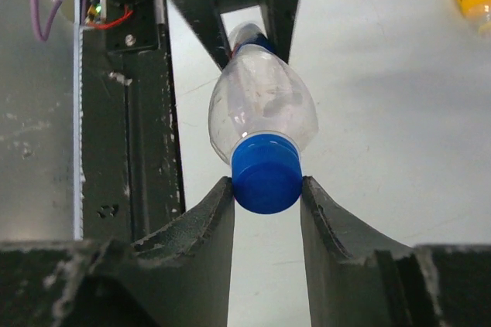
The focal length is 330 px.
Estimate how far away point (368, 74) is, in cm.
46.7
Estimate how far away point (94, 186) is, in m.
0.412
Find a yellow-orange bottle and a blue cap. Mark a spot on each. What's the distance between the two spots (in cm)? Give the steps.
Yellow-orange bottle: pixel (479, 6), depth ≈ 46.3 cm
Blue cap: pixel (267, 174), depth ≈ 13.0 cm
Difference across the image ≈ 36.0 cm
Depth difference = 46.3 − 13.0 = 33.3 cm
Straight-line distance = √(difference across the image² + depth difference²) = √(36.0² + 33.3²) = 49.0 cm
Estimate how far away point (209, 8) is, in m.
0.182
